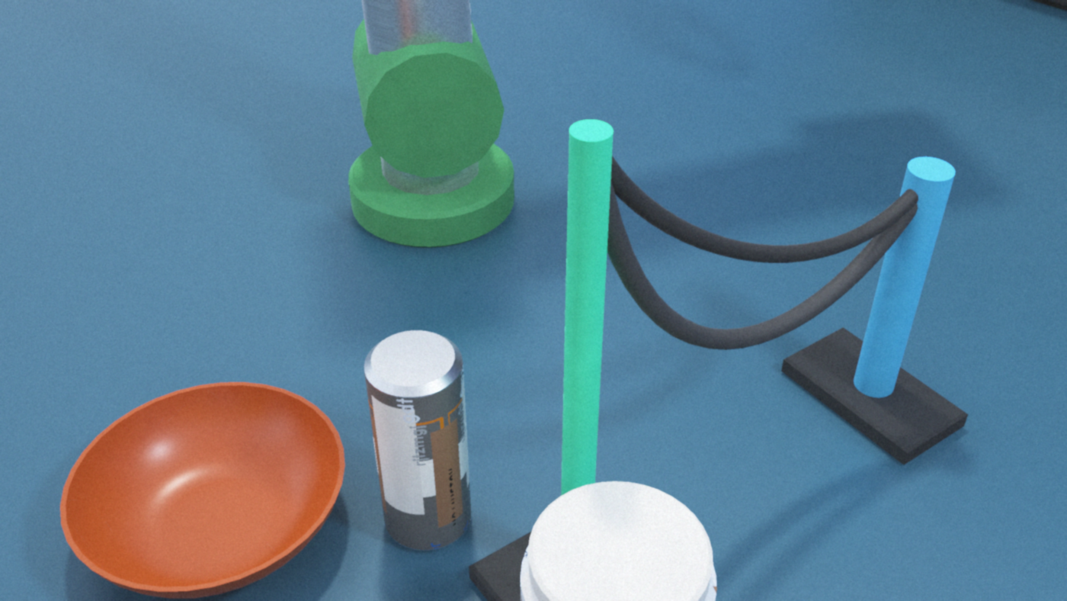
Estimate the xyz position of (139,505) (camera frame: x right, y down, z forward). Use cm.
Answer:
(-24.2, 12.6, 66.5)

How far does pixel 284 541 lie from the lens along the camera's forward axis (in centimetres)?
64.4

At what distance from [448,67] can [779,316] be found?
1.071 feet

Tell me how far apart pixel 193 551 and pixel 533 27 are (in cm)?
76.0

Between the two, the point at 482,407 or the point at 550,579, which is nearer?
the point at 550,579

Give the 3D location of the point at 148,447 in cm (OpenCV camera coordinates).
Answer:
(-24.3, 9.3, 68.4)

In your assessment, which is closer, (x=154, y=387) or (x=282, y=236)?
(x=154, y=387)

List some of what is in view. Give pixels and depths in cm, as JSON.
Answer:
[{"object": "can", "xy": [420, 438], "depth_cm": 58.4}]

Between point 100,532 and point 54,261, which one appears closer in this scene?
point 100,532

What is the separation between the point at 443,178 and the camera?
88.0 cm

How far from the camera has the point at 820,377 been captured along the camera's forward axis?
745mm

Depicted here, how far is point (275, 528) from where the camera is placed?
2.153 feet

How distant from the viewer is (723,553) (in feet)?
2.121

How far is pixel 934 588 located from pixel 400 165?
1.585ft

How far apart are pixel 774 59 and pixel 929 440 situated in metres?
0.569

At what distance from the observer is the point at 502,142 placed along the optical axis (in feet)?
3.347

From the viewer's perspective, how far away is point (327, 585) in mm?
629

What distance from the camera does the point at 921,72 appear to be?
1131 mm
